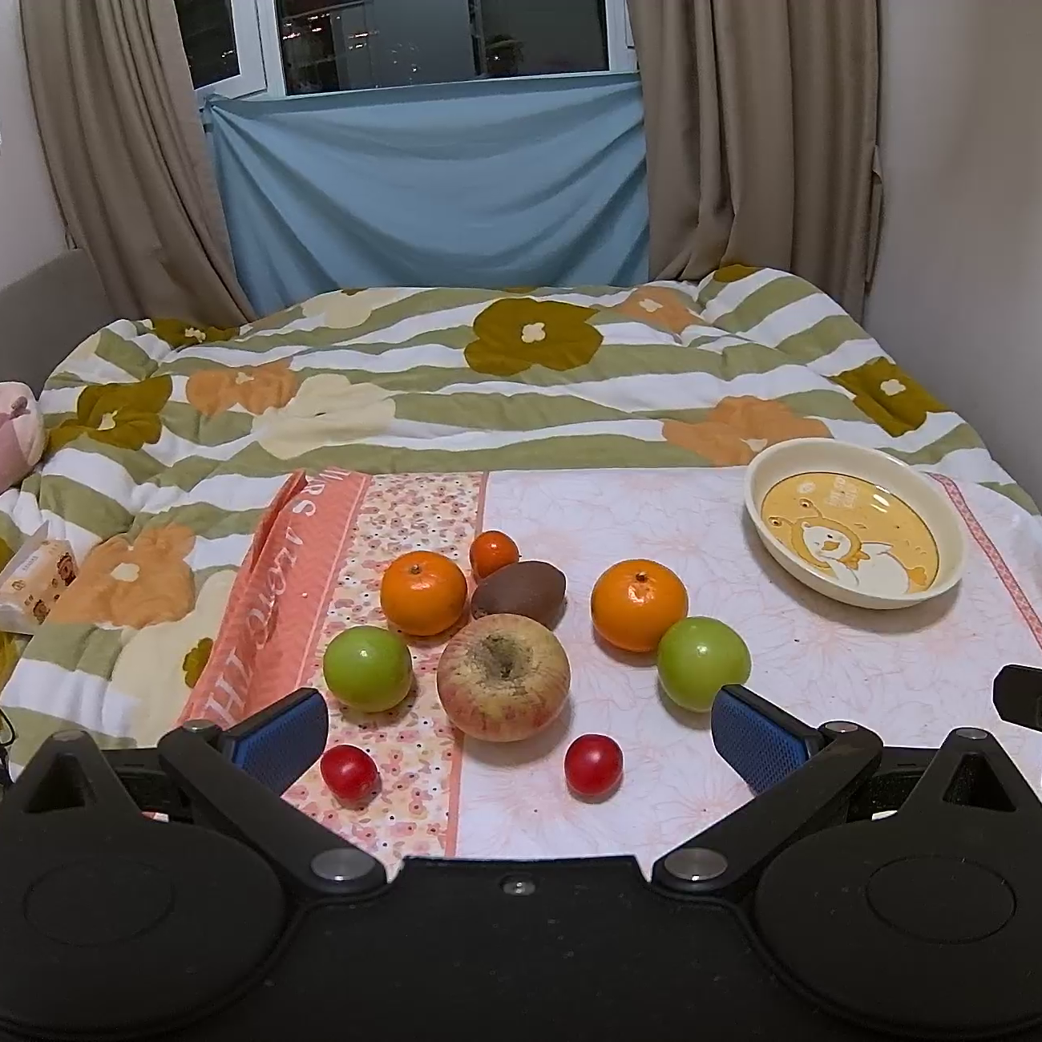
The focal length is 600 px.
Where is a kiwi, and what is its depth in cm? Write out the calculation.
Pixel: (527, 587)
Edges: (479, 586), (564, 596)
Size in pixels = sqrt((564 - 479)**2 + (596 - 586)**2) = 86 px
Actual size ~ 5.6 cm
Depth = focal length * actual size / size in pixels = 600 * 5.6 / 86 = 39.1 cm
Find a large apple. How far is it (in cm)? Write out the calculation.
Pixel: (504, 671)
Edges: (437, 678), (570, 678)
Size in pixels = 570 - 437 = 133 px
Actual size ~ 7.1 cm
Depth = focal length * actual size / size in pixels = 600 * 7.1 / 133 = 32.0 cm
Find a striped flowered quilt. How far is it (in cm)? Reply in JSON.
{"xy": [179, 428], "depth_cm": 95.6}
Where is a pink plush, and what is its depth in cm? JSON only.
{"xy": [14, 439], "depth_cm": 72.5}
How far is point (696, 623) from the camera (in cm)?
33.6
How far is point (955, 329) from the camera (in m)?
1.021
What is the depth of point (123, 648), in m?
0.635
